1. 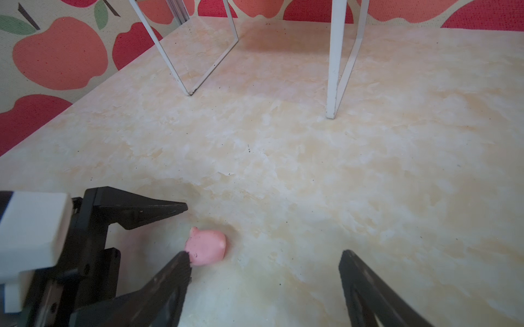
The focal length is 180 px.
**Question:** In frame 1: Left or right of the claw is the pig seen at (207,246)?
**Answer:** Left.

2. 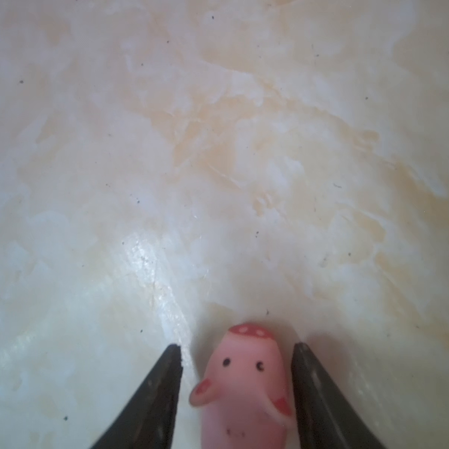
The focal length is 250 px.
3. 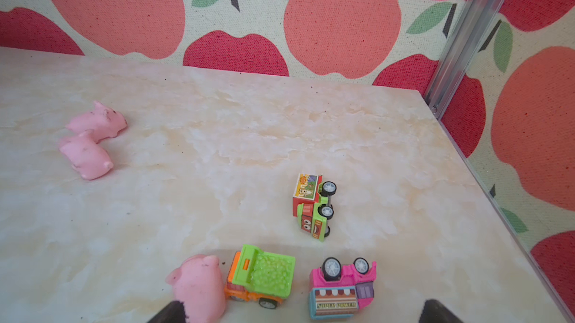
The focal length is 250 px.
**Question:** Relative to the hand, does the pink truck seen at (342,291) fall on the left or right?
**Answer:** The answer is right.

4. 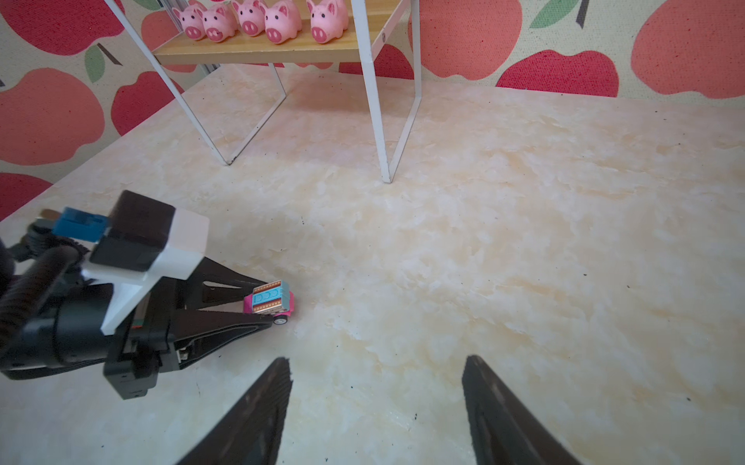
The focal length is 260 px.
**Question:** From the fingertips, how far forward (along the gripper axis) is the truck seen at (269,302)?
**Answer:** About 11.7 cm along the axis.

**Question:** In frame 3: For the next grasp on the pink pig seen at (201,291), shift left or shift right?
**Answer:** The pink pig seen at (201,291)? left.

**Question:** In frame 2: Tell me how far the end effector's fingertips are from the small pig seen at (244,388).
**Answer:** 1.4 cm in a straight line.

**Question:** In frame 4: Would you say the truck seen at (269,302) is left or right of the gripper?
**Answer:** Left, that's it.

